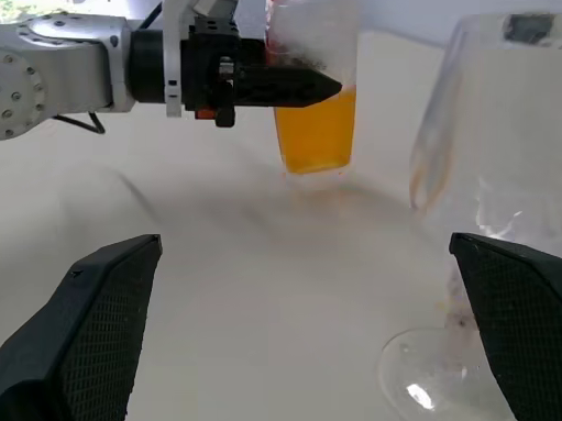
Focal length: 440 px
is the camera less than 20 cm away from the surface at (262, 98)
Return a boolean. false
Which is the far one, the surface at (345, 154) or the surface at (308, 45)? surface at (345, 154)
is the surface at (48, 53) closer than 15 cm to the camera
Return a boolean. false
